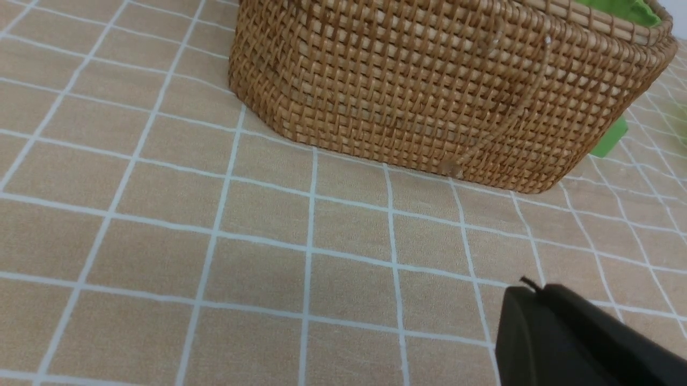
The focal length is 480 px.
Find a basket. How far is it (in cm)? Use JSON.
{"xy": [429, 91], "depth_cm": 26.9}
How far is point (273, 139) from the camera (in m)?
0.296
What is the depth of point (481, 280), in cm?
27.3
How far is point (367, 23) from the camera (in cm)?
24.3
